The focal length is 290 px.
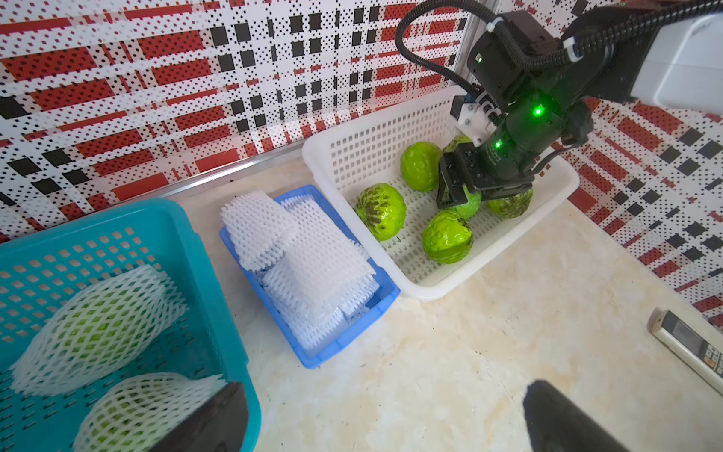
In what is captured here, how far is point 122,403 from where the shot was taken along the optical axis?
0.242m

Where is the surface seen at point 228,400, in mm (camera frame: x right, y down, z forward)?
(-39, 49, 89)

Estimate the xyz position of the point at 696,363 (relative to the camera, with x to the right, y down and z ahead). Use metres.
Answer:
(0.464, 0.178, 0.356)

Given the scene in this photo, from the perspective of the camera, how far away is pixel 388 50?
562 mm

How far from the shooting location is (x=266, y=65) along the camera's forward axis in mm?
462

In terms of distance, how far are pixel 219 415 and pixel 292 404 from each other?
0.270 meters

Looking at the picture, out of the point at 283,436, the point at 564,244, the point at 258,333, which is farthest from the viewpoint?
the point at 564,244

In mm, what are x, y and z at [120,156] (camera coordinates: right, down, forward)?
(-335, -90, 435)

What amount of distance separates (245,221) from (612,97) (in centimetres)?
36.6

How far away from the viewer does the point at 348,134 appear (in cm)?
42.6

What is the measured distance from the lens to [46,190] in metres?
0.413

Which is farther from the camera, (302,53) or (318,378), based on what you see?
(302,53)

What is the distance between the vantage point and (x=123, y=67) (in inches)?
14.51

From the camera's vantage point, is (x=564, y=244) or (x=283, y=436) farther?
(x=564, y=244)

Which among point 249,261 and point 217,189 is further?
point 217,189

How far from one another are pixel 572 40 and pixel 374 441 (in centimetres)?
39.2

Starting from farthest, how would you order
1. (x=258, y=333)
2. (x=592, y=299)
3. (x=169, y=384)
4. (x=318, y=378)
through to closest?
1. (x=592, y=299)
2. (x=258, y=333)
3. (x=318, y=378)
4. (x=169, y=384)

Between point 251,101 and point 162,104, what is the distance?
0.121 metres

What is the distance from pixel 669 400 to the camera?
34.1 cm

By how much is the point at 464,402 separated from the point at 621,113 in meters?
0.517

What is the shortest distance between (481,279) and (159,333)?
40.7cm

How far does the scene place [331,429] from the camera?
1.003 ft

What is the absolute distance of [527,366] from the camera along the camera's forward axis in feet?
1.162
